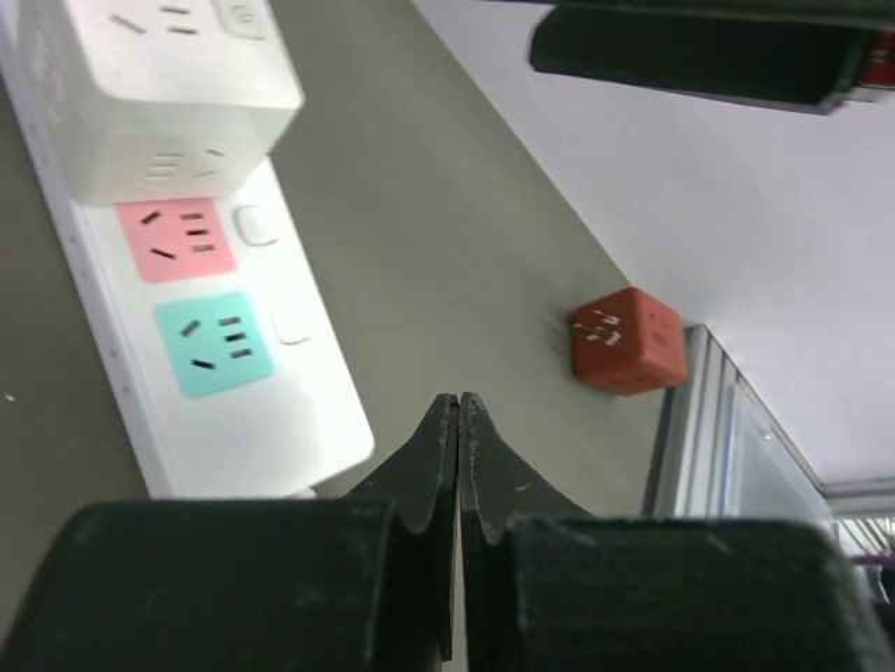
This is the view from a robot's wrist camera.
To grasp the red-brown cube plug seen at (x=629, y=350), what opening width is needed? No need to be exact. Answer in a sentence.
That'd be about 8 cm.
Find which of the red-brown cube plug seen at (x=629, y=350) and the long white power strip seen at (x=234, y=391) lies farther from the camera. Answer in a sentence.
The red-brown cube plug is farther.
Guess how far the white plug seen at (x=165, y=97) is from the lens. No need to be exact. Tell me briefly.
Close to 14 cm.
